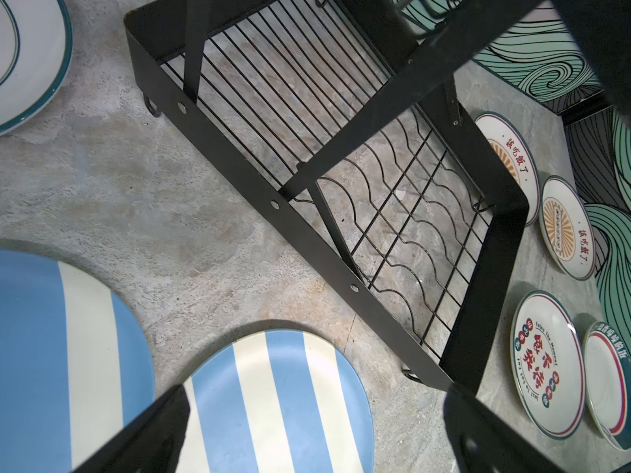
Operator: Quick one: how much further out is the surface at x=405, y=257 than the surface at x=130, y=393? (in inches) Round it. Tell me briefly.
Robot: by 6 inches
Operator: what's the real distance the surface at x=130, y=393 to the surface at x=32, y=420
(in inches) Round it. Answer in a sentence.
Robot: That's roughly 2 inches.
Operator: Depth-wise, the surface at x=32, y=420 or the surface at x=610, y=416: which comes first? Tell me briefly.
Robot: The surface at x=32, y=420, it seems.
Operator: does the surface at x=97, y=262 sit further than 3.6 inches away from the lens
Robot: yes
Operator: I'm checking: the surface at x=241, y=266 further than 16 inches from the camera?
Robot: no
